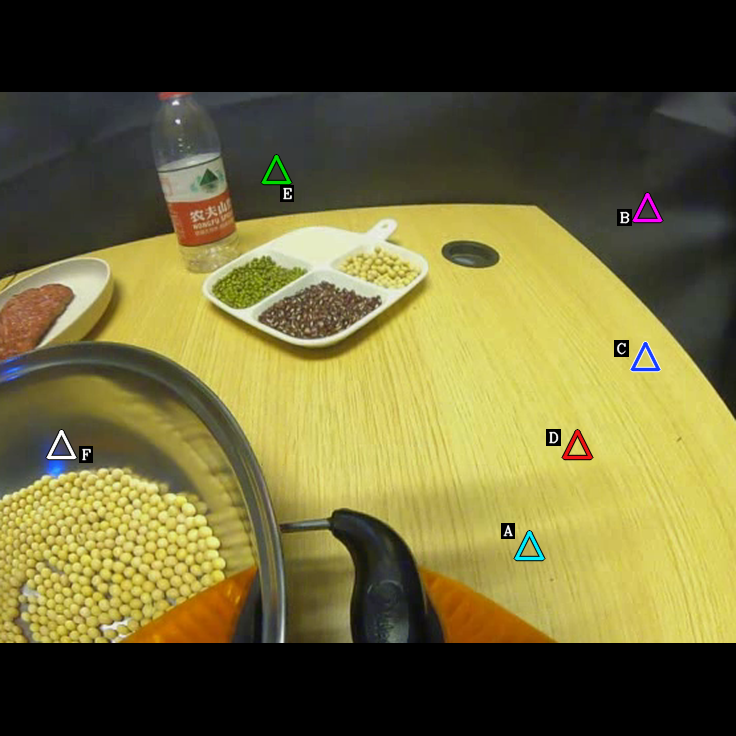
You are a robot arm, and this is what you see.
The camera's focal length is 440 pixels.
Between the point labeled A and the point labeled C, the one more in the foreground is the point labeled A.
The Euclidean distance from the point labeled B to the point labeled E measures 18.6 inches.
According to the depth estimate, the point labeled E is 17.6 inches from the camera.
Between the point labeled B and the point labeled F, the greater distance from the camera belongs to the point labeled B.
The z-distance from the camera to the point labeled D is 8.5 inches.
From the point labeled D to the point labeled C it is 4.7 inches.
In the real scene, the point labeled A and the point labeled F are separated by 10.2 inches, point to point.
